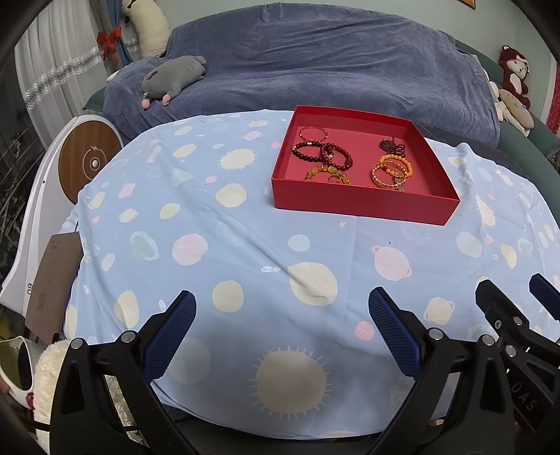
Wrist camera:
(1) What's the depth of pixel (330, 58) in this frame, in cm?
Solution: 89.9
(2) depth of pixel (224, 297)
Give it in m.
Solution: 0.202
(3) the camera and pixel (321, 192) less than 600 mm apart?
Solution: Yes.
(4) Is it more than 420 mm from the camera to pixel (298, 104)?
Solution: Yes.
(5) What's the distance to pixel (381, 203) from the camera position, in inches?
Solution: 9.1
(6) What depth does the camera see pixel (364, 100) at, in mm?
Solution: 752
